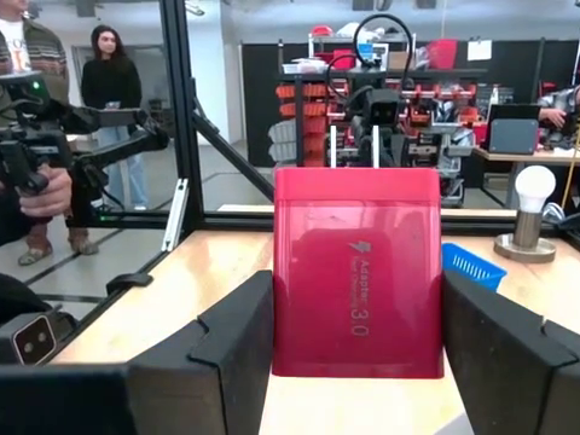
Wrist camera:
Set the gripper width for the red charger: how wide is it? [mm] The width of the red charger is 42 mm.
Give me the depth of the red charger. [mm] Looking through the camera, the red charger is about 97 mm away.
